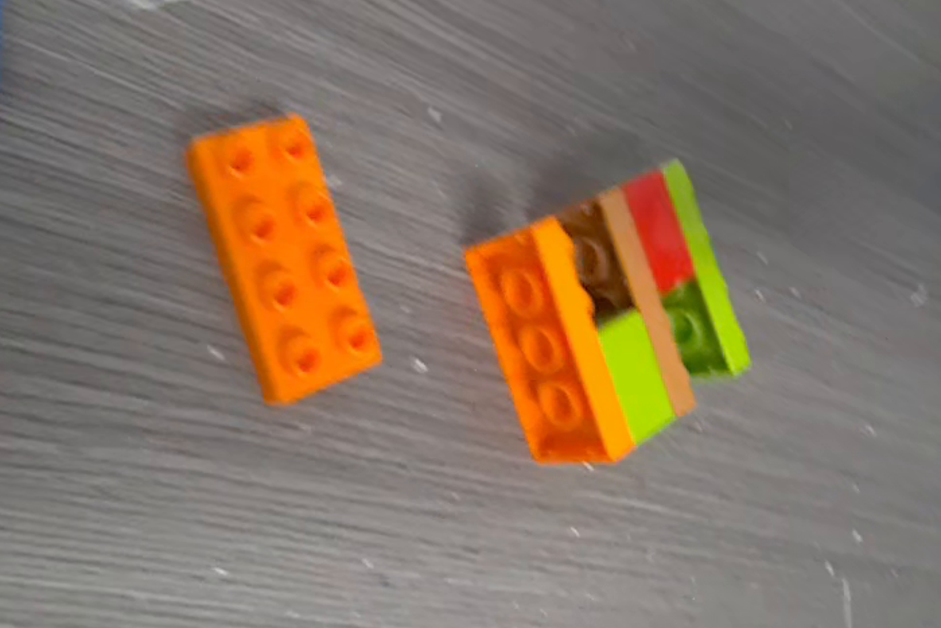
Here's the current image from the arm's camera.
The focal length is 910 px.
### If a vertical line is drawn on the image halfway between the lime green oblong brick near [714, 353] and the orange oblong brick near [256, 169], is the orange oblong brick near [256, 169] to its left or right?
Left.

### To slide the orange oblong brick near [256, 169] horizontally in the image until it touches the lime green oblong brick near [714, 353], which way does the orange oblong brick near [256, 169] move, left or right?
Right.

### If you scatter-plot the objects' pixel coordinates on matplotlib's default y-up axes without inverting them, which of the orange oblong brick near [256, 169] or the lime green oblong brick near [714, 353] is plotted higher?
The lime green oblong brick.

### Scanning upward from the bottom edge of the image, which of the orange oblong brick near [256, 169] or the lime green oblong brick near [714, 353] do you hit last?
The orange oblong brick.

